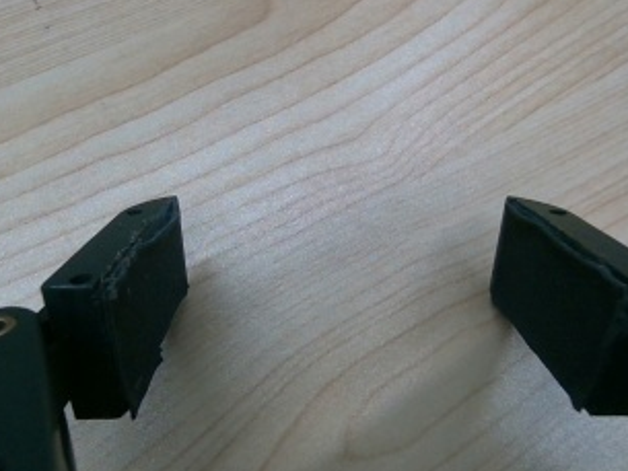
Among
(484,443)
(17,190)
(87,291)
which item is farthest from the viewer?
(17,190)

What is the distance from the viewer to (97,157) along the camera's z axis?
0.391ft

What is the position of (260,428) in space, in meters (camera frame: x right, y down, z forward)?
(-0.011, 0.040, 0.091)

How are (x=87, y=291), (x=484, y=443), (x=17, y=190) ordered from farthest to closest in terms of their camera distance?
(x=17, y=190)
(x=484, y=443)
(x=87, y=291)

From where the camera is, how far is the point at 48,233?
109 millimetres

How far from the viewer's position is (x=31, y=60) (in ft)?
0.44

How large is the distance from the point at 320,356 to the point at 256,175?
0.05 m

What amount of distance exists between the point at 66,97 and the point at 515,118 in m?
0.13

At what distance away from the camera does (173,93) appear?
0.13m

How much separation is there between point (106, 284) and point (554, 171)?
0.11m

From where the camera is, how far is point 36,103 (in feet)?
0.42

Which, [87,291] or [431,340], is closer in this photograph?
[87,291]

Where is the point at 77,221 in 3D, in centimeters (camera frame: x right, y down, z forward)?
(-5.9, -0.4, 11.1)

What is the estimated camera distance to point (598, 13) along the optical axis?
14.7cm

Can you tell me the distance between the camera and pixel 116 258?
0.07 m

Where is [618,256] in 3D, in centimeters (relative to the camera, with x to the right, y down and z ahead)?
(4.8, 0.3, 7.0)

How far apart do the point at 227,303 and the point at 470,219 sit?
0.208 ft

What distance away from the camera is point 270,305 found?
10.3 centimetres

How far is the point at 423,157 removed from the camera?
0.12 metres

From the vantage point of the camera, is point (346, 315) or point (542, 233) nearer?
point (542, 233)

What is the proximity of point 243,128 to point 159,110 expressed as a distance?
0.03 meters

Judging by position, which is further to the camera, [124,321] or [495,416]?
[495,416]

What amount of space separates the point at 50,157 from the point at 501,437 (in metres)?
0.13
